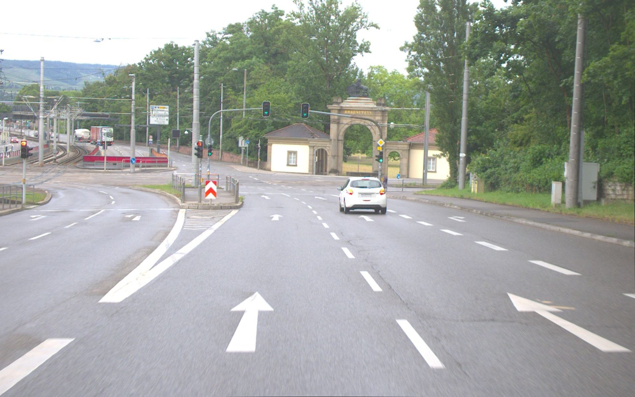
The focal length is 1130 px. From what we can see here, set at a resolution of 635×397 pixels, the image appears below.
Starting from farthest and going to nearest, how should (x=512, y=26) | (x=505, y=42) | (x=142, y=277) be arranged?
1. (x=505, y=42)
2. (x=512, y=26)
3. (x=142, y=277)

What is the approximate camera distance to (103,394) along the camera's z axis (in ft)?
25.2

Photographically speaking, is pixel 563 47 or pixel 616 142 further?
pixel 563 47

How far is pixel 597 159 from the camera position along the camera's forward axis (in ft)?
142

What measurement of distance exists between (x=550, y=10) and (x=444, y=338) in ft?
143

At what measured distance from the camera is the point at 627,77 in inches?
1837

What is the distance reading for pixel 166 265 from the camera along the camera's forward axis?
18.0m

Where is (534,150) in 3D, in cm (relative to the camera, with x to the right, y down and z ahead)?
(1200, -237, 6194)

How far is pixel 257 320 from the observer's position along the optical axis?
11459 millimetres

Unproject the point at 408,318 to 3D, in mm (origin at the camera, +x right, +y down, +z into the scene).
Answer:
(958, 1267, 11680)

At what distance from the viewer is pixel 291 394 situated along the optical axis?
766 cm

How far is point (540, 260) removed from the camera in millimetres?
19158

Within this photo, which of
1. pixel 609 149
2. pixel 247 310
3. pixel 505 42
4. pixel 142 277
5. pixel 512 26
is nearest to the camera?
pixel 247 310

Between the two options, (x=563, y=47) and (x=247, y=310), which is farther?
(x=563, y=47)

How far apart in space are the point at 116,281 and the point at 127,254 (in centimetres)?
460

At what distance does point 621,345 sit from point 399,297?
4269 mm

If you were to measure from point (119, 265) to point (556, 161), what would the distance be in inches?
1496

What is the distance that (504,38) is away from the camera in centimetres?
6496

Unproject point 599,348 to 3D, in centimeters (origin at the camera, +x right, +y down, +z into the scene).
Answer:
(244, 132, 976)

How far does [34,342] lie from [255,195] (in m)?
38.6

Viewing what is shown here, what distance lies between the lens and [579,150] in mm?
52028

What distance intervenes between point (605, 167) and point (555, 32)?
1858 cm

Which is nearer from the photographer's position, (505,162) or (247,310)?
(247,310)
